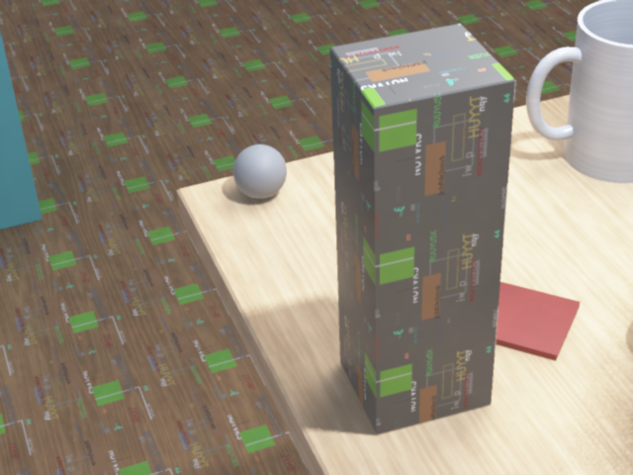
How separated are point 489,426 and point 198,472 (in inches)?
40.29

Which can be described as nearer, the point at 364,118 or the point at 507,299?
the point at 364,118

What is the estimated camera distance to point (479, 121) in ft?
1.81

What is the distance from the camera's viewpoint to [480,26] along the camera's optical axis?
270.0cm

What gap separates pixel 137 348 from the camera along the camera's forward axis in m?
1.84

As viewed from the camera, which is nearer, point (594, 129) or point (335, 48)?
point (335, 48)

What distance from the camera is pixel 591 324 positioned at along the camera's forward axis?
2.385 ft

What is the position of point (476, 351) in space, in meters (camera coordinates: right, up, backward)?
(0.090, -0.064, -0.643)

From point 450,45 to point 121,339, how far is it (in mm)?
1363

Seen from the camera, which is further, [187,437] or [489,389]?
[187,437]

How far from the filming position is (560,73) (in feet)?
8.21

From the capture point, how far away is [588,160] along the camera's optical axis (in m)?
0.85

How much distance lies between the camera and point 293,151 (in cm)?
228.9

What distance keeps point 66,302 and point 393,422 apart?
4.475 ft

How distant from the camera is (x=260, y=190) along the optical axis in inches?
32.74

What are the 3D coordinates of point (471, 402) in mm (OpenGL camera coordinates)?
(90, -96, -666)

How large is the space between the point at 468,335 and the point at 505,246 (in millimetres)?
175
